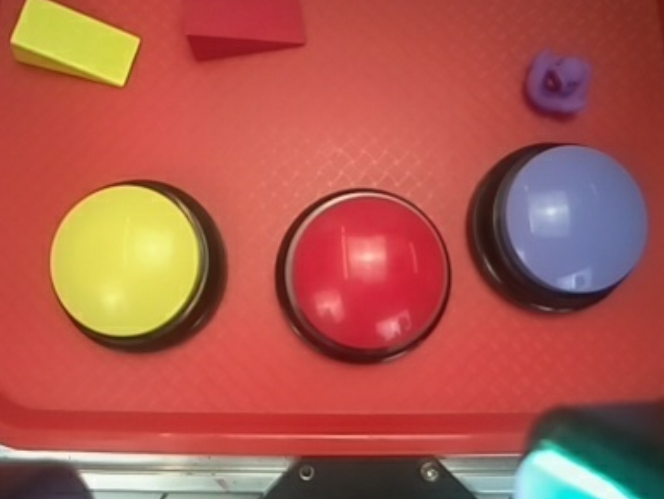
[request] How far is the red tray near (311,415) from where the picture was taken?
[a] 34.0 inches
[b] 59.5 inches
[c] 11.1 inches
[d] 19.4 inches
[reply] [c] 11.1 inches
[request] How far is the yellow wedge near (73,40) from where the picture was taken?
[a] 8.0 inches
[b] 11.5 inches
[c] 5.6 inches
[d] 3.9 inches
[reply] [b] 11.5 inches
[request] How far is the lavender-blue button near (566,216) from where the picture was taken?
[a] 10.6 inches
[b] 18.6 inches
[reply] [a] 10.6 inches
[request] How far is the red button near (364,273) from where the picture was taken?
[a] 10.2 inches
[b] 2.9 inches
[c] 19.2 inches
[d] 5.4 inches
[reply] [a] 10.2 inches
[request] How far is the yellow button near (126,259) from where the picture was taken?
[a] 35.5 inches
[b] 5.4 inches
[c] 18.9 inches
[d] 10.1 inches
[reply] [d] 10.1 inches
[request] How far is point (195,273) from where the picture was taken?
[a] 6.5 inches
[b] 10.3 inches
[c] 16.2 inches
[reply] [b] 10.3 inches
